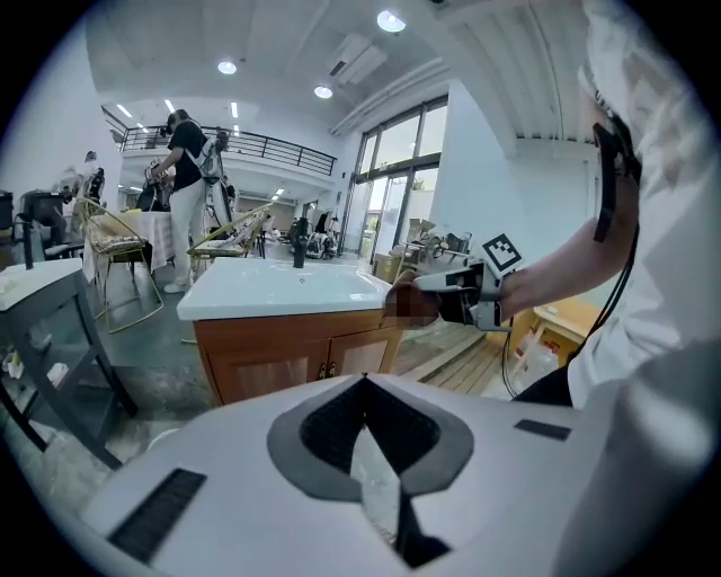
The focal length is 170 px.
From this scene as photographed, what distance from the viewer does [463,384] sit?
1.110 meters

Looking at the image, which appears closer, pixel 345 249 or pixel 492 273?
pixel 492 273

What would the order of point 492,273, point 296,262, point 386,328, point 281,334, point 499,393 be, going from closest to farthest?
point 492,273, point 281,334, point 386,328, point 296,262, point 499,393

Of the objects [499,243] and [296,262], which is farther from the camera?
[296,262]

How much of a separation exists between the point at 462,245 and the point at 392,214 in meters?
2.472

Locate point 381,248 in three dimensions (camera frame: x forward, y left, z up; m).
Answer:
(4.150, -0.490, 1.095)

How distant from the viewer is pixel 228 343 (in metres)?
0.275

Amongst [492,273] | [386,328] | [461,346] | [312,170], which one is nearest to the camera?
[492,273]

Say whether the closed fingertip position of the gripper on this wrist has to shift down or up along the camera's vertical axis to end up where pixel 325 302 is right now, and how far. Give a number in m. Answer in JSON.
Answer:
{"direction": "up", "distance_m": 0.031}

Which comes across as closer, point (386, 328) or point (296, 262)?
point (386, 328)

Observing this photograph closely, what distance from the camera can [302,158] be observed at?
463.1 cm

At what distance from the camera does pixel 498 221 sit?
1875 millimetres

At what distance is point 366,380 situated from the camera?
97 mm

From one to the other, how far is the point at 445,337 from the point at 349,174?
17.565 feet

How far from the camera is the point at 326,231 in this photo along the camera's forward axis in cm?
475.8

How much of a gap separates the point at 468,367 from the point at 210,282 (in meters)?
1.788

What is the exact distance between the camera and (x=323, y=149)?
15.828 ft

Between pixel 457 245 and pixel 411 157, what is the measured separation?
2905 mm

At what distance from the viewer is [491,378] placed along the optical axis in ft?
4.026

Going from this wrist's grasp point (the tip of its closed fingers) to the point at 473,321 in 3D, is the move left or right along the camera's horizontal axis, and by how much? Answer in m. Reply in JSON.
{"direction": "right", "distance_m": 0.179}

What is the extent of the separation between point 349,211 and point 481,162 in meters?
3.600

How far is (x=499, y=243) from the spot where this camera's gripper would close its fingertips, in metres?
0.279

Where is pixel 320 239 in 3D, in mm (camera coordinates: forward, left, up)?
(4015, 1006, 1299)

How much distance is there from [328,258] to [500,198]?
11.693 feet

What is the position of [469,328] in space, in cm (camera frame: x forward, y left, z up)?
(194.8, -137.2, -46.1)

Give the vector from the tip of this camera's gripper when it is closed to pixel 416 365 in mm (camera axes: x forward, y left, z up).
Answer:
(1008, -376, -463)

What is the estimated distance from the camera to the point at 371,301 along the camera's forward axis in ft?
1.465
